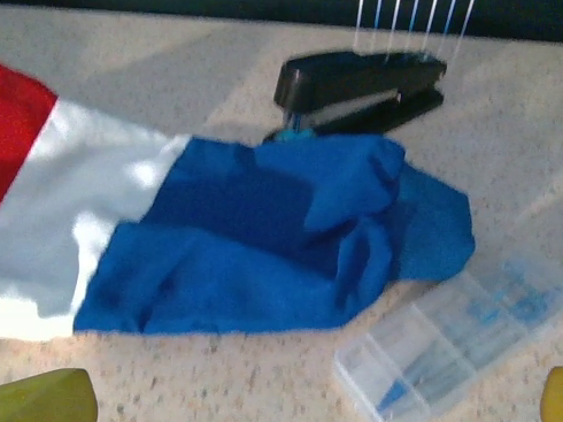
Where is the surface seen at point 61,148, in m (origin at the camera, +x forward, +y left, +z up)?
(0.260, 0.123, 0.035)

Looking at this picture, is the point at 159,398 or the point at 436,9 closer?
the point at 159,398

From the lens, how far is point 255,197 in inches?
9.71

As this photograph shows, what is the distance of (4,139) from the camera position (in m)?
0.247

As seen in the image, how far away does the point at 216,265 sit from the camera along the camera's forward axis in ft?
0.630

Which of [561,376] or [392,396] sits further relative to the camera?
[392,396]

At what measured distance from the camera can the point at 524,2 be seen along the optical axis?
0.439 meters

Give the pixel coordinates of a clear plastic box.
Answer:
(470,330)

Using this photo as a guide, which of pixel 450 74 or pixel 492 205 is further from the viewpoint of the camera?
pixel 450 74

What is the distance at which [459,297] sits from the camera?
19.9 centimetres

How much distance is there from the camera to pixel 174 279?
0.192 m

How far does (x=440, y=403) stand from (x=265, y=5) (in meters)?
0.413

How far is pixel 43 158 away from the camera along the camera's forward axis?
0.840 feet

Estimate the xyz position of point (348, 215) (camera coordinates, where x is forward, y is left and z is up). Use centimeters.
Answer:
(21.2, -3.2, -0.2)

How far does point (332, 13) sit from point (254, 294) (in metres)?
0.368

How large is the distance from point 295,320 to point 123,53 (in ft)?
0.991

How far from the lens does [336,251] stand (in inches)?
7.74

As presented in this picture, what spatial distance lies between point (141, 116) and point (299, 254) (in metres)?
0.187

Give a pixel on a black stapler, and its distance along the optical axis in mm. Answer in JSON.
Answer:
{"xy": [361, 89], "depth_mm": 279}
